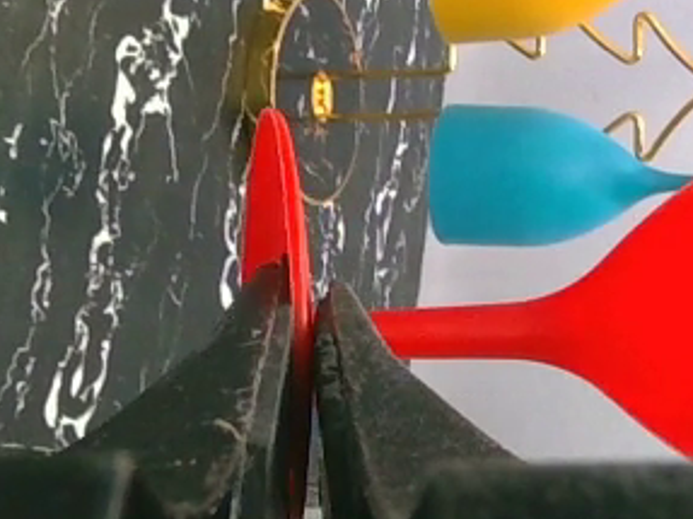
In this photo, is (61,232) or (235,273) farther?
(235,273)

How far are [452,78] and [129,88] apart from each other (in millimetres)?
610

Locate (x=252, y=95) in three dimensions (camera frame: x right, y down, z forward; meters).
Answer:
(-0.062, -0.107, 0.609)

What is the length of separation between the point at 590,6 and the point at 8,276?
0.32 meters

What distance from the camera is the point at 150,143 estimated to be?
0.52 meters

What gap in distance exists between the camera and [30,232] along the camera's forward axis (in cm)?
43.2

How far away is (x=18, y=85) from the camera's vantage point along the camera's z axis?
0.42m

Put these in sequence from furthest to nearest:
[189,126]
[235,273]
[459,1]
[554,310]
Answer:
[235,273]
[189,126]
[459,1]
[554,310]

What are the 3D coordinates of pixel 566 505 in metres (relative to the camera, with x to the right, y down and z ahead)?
(0.007, 0.008, 0.033)

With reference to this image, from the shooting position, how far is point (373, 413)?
9.0 cm

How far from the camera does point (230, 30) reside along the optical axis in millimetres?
588

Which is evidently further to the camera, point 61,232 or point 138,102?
point 138,102

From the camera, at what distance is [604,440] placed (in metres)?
0.90

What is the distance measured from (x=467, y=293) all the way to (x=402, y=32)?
0.28m

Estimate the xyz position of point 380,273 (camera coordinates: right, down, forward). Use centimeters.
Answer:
(3.0, 1.2, 85.9)

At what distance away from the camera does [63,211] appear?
453mm

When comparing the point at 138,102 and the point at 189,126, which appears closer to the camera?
the point at 138,102

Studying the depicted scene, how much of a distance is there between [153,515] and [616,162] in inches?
18.92

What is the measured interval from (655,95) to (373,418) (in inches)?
37.46

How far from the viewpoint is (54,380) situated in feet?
1.50

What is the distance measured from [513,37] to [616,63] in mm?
520

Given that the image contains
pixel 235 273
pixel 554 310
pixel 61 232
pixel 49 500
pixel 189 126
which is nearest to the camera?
pixel 49 500

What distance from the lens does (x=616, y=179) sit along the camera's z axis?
493 millimetres
